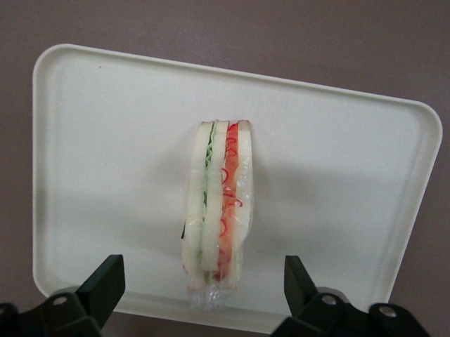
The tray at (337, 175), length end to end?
386mm
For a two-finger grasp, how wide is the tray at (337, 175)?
270mm
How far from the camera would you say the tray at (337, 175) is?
271mm
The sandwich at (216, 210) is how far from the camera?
204mm
